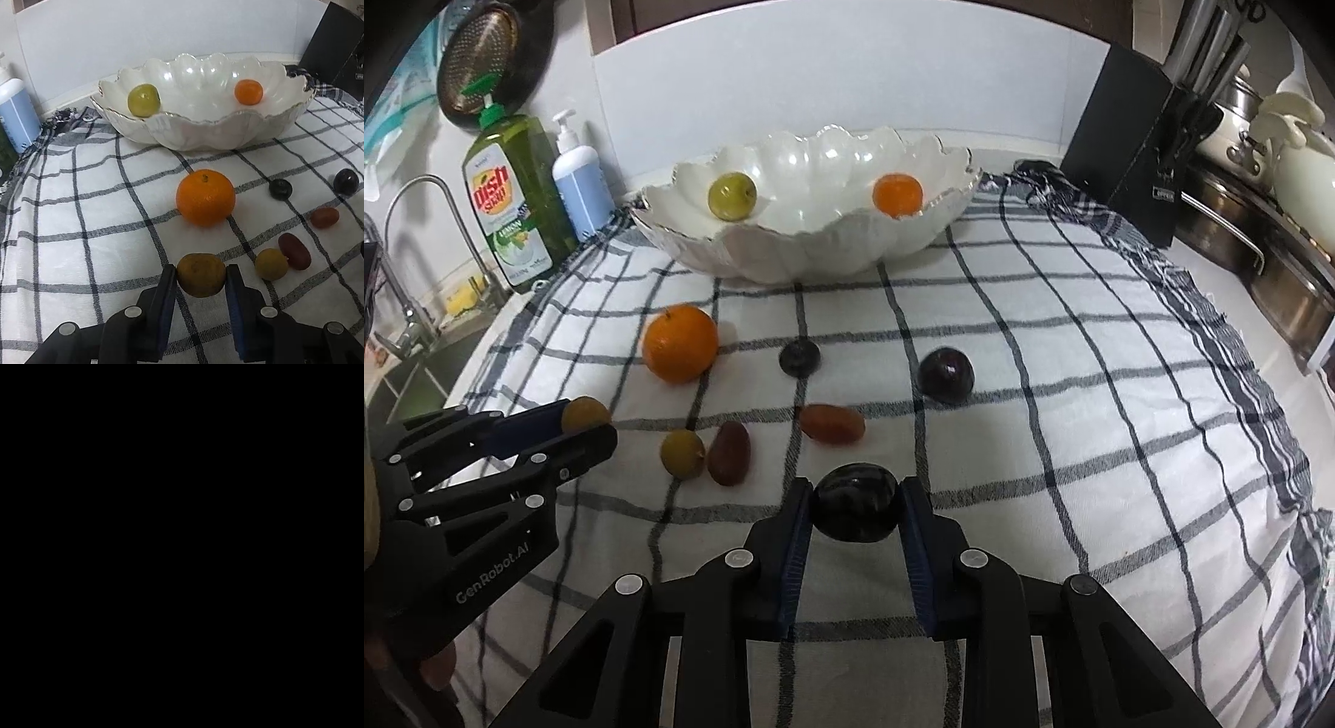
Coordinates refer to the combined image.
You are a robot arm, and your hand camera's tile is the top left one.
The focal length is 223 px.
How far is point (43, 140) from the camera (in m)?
0.27
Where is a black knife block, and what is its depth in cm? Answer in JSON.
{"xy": [344, 51], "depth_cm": 29.7}
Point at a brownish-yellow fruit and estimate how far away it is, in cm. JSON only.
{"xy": [201, 275], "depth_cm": 11.0}
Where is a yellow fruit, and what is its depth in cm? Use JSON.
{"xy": [271, 264], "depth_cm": 14.1}
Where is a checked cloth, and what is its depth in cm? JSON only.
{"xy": [76, 222], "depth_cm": 19.0}
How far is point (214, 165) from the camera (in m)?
0.23
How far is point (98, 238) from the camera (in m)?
0.18
